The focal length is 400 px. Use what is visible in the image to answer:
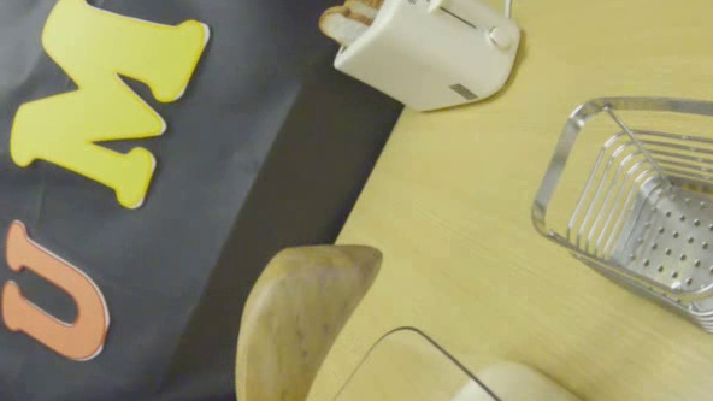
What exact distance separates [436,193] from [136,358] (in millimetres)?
722

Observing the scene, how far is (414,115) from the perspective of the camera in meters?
0.673

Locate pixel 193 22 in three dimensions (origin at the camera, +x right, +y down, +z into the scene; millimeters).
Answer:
(-237, -329, 506)

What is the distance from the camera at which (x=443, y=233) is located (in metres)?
0.440

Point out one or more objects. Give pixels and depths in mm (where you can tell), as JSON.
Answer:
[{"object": "toaster", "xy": [428, 36], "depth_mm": 373}, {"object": "wooden spoon", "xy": [294, 337], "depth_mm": 91}, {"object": "chopstick holder", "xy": [663, 211]}]

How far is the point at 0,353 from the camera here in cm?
58.8

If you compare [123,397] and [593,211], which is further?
[123,397]

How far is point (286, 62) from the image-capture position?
0.562 metres

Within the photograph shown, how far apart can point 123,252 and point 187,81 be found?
0.373 m

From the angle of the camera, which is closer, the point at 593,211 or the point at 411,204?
the point at 593,211

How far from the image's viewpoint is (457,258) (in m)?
0.396

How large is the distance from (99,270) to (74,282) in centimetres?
7.8

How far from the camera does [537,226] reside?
0.309 meters

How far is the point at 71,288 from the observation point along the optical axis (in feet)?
1.981

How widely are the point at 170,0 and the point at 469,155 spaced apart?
518 millimetres

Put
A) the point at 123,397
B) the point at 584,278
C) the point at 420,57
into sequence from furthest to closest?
1. the point at 123,397
2. the point at 420,57
3. the point at 584,278

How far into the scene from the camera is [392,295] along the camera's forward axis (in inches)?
18.62

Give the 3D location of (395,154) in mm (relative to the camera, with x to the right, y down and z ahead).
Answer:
(71, -92, 675)
